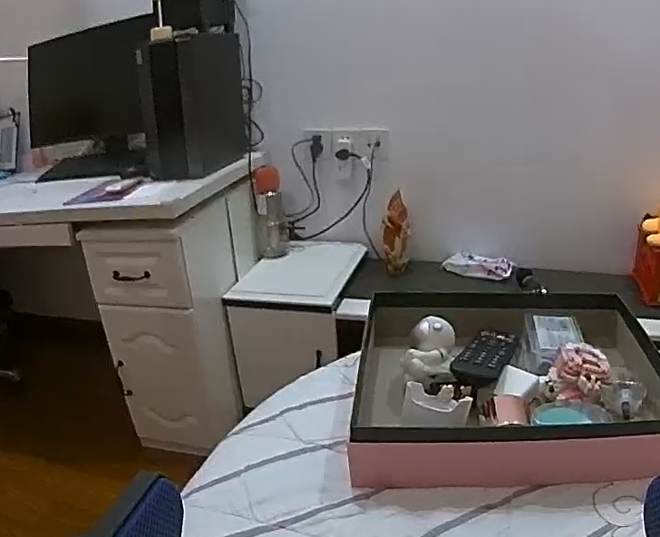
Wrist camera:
### In this picture, how far from the camera is the point at (172, 213)?
(a) 1.22 metres
(b) 4.94 metres
(c) 9.94 metres
(d) 2.45 metres
(a) 1.22 metres

### From this vantage point, how far off is the point at (90, 128)?
(a) 2.66 metres
(b) 0.60 metres
(c) 0.99 metres
(d) 1.62 metres
(d) 1.62 metres

### Can you tell me whether the point at (517, 395) or the point at (197, 515) is closer to the camera?
(a) the point at (197, 515)
(b) the point at (517, 395)
(a) the point at (197, 515)

### Let me check the distance from the point at (517, 395) to the point at (197, 515).
(a) 0.29 metres
(b) 0.17 metres
(c) 0.50 metres
(a) 0.29 metres

